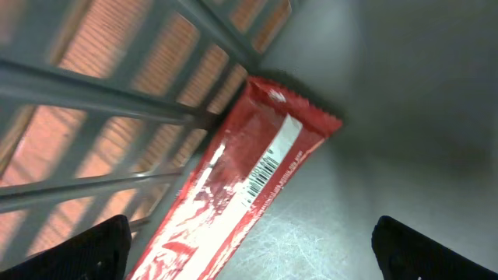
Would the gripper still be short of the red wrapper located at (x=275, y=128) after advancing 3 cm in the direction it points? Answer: Yes
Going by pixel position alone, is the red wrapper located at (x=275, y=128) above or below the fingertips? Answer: Above
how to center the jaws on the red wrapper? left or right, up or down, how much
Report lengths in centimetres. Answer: 1.3 right, 2.2 up
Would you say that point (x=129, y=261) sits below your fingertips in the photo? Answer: Yes
